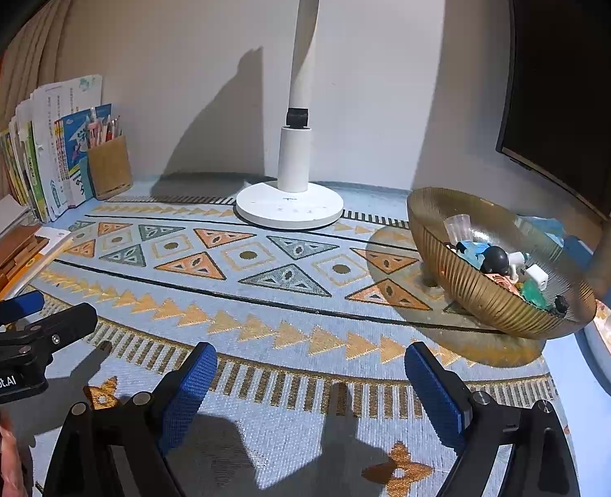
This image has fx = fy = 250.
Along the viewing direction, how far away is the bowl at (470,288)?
Seen from the camera, the bowl at (470,288) lies at a depth of 16.0 cm.
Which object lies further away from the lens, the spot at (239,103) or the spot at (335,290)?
Between the spot at (239,103) and the spot at (335,290), the greater distance from the camera belongs to the spot at (239,103).
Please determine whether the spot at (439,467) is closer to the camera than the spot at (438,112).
yes
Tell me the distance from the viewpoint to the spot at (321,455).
The image puts the spot at (321,455) at a depth of 10.7 cm.
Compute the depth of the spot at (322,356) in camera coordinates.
The scene depth at the spot at (322,356) is 16.8 cm.
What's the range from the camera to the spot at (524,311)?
The distance between the lens and the spot at (524,311) is 12.4 cm.
